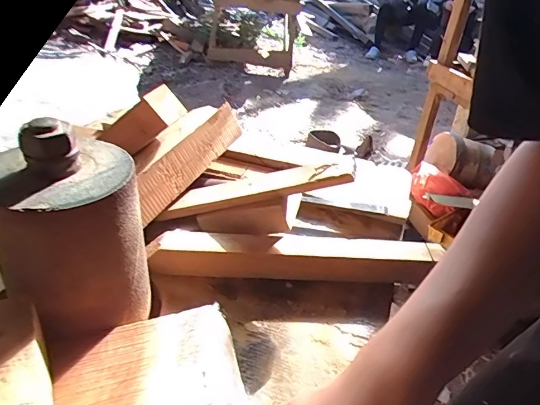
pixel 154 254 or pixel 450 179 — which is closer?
pixel 154 254

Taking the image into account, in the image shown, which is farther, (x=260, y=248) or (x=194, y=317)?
(x=260, y=248)

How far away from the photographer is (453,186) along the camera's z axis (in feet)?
5.126

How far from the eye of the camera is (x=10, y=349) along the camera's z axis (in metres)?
0.265

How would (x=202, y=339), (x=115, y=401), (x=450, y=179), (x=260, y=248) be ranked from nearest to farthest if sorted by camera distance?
(x=115, y=401)
(x=202, y=339)
(x=260, y=248)
(x=450, y=179)

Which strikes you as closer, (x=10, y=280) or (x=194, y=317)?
(x=10, y=280)

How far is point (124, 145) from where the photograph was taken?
0.510m

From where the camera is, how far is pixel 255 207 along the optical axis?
0.442 meters

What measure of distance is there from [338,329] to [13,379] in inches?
9.71

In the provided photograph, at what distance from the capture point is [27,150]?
285mm

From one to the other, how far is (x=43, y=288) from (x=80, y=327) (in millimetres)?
49

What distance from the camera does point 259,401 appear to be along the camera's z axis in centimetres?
32.2

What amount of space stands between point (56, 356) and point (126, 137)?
0.858 ft

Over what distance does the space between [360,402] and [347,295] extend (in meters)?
0.249

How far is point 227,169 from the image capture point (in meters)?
0.578

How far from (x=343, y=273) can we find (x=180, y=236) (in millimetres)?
168

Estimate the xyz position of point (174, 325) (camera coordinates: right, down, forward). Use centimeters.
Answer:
(-7.6, 10.0, 34.7)

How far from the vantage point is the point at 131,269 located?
13.31 inches

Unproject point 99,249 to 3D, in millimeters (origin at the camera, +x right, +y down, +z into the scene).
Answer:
(-119, 33, 304)

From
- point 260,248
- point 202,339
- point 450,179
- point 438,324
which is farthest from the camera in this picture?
point 450,179

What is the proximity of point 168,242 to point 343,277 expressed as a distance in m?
0.179

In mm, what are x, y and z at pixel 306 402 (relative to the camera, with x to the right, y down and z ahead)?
(16, 88, 185)

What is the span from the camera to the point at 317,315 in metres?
0.395
